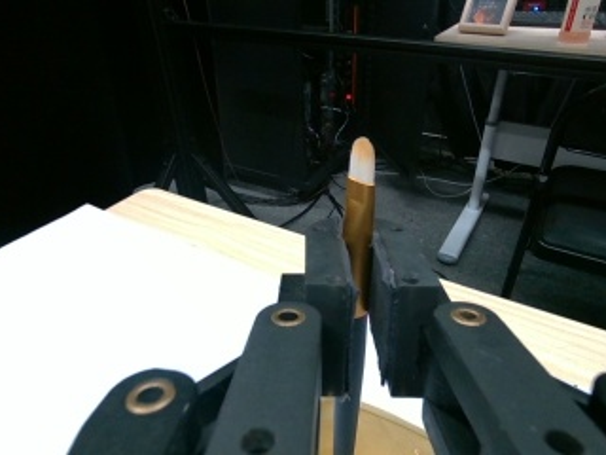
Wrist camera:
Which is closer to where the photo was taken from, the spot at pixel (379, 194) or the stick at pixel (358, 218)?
The stick at pixel (358, 218) is nearer.
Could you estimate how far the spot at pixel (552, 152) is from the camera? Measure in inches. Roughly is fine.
31in.
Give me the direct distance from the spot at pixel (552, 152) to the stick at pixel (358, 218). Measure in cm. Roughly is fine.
The distance is about 85cm.
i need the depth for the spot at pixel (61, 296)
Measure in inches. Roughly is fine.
Its depth is about 17in.
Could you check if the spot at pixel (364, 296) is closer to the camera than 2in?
no
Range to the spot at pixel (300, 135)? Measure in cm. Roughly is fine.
The spot at pixel (300, 135) sits about 161cm away.
